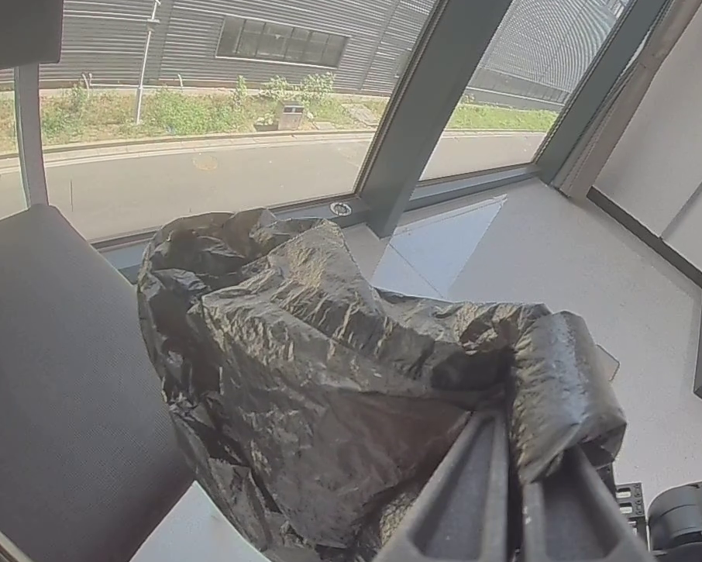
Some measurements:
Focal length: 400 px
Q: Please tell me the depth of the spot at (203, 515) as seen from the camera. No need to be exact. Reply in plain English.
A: It's 2 feet away.
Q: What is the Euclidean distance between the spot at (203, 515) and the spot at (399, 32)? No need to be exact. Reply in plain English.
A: It's about 4 feet.
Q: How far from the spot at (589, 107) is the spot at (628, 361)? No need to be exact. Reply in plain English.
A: I'd say 5 feet.
